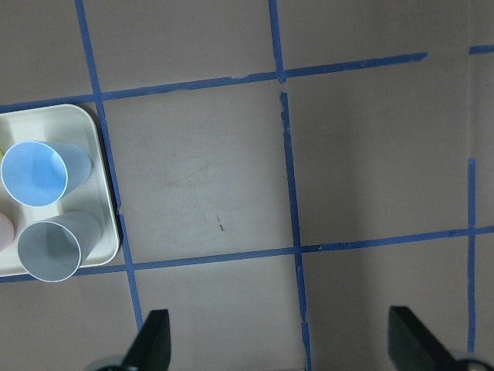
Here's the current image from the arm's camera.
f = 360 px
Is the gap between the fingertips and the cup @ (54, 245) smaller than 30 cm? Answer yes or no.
No
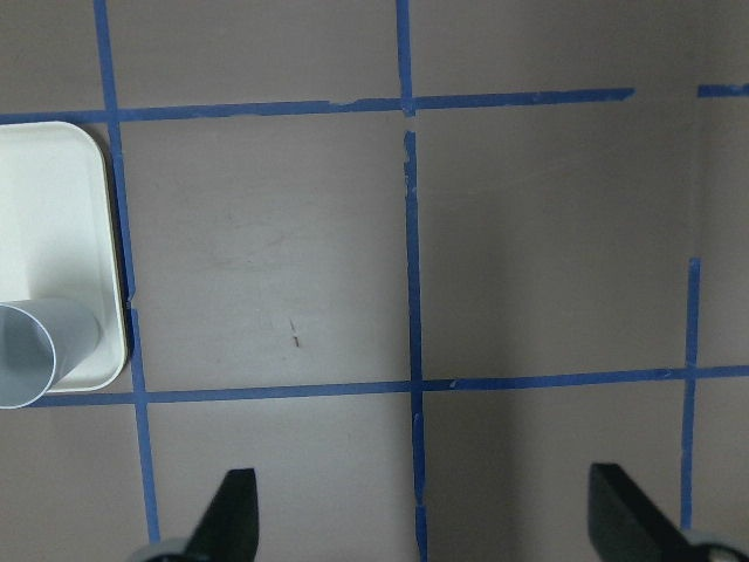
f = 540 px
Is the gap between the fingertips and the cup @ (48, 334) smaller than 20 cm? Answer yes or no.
No
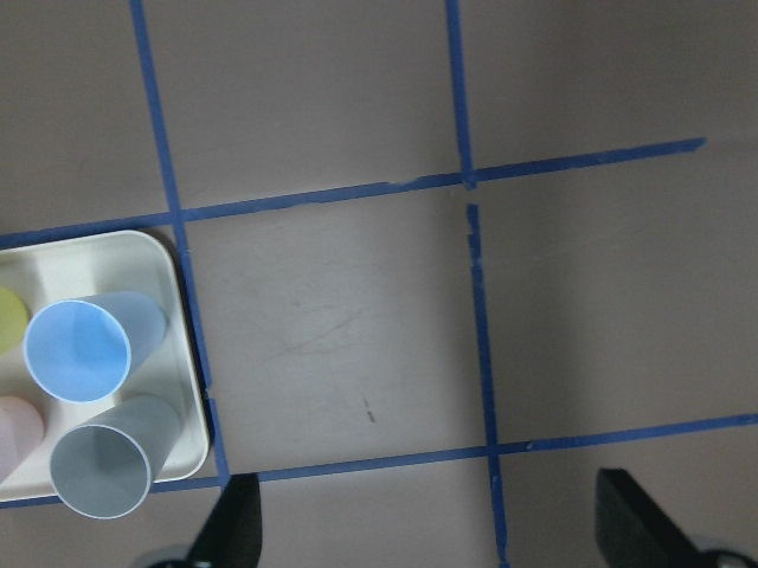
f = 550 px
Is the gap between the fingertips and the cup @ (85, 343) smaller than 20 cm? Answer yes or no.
No
